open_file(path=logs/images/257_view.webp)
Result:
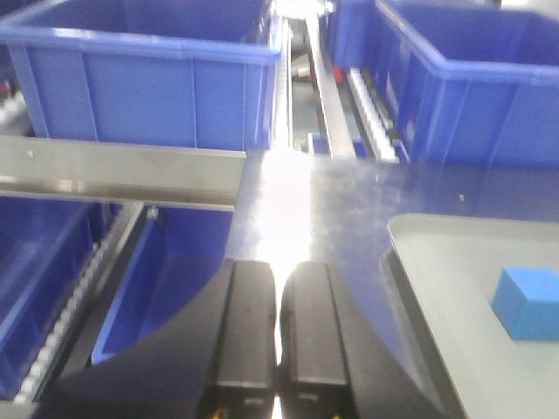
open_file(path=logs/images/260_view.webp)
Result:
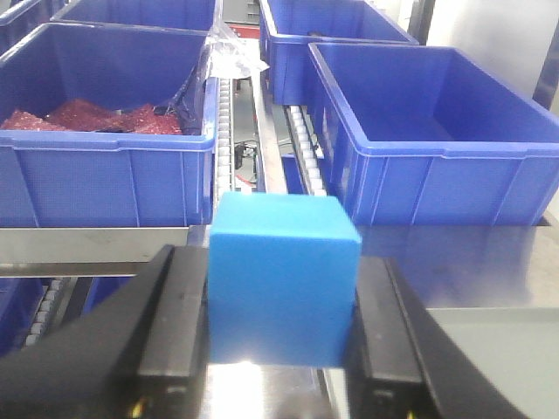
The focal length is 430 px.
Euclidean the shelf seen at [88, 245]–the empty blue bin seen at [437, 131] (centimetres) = 76.3
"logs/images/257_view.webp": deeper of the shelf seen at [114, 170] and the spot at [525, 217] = shelf seen at [114, 170]
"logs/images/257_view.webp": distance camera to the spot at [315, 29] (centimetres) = 122.2
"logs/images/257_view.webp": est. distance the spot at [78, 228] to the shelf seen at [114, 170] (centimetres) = 50.0
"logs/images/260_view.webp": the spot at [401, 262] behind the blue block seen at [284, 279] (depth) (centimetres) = 48.1
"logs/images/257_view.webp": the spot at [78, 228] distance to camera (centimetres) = 104.3
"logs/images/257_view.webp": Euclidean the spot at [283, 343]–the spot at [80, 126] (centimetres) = 57.7
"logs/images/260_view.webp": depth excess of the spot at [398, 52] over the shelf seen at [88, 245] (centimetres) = 34.2
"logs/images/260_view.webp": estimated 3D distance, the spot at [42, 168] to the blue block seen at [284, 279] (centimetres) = 53.8
